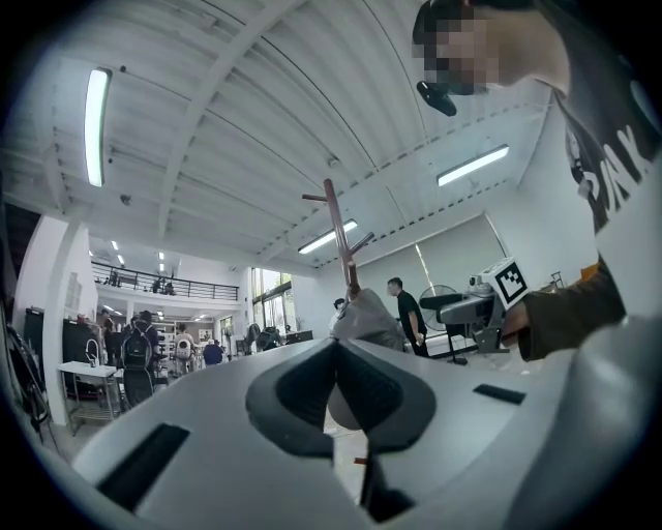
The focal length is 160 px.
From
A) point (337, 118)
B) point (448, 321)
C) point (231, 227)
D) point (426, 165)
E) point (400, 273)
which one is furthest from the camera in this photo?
point (400, 273)

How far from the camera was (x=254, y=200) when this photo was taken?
1.898m

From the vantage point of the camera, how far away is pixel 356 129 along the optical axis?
1292 mm

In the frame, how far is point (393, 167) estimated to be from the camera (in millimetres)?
1752

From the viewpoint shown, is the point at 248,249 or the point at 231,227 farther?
the point at 248,249

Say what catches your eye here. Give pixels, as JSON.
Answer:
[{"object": "cap", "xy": [364, 319]}]

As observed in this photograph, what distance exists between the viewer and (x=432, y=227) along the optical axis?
122.86 inches

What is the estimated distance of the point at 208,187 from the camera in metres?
1.490

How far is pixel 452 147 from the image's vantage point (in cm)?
149.2

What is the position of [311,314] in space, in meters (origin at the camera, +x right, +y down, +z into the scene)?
(-0.622, 1.492, 4.453)

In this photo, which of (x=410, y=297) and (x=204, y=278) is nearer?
(x=410, y=297)

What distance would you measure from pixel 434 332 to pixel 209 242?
16.096ft

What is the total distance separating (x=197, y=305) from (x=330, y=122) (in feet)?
19.345

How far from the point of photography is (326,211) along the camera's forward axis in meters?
2.337

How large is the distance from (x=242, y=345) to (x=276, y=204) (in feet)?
21.312

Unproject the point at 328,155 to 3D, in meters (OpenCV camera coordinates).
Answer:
(-0.051, -1.206, 1.543)

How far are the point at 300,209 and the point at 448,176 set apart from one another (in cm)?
209.1

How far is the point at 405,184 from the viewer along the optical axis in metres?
2.153
